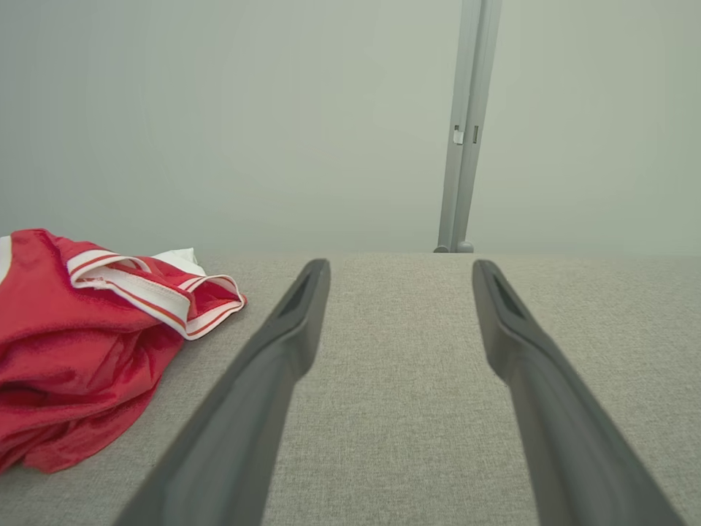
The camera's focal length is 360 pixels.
Operator: Camera distance of the spot at pixel (238, 25)? (in inches) Tell me briefly.
Robot: The camera is separated from the spot at pixel (238, 25) by 24.6 inches.
Operator: Camera distance of the spot at pixel (481, 456)? (in inches) Tell me briefly.
Robot: The camera is separated from the spot at pixel (481, 456) by 8.7 inches.
Operator: Camera distance of the spot at pixel (628, 77)? (in inches) Tell me briefly.
Robot: The camera is separated from the spot at pixel (628, 77) by 25.0 inches.
Operator: Camera distance of the spot at pixel (209, 305)? (in inches) Tell me briefly.
Robot: The camera is separated from the spot at pixel (209, 305) by 13.7 inches.
